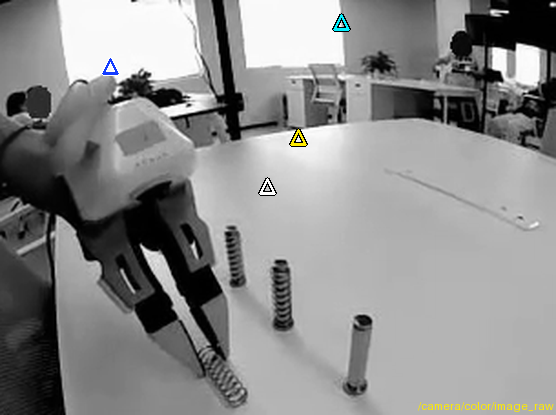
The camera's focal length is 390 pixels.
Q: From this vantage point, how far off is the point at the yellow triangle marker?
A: Approximately 101.8 cm.
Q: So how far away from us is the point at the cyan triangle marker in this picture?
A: Approximately 540.4 cm.
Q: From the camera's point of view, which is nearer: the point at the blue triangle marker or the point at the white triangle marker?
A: The point at the white triangle marker.
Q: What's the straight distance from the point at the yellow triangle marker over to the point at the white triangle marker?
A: Approximately 41.8 cm.
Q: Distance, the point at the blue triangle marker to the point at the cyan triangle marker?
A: Approximately 336.7 cm.
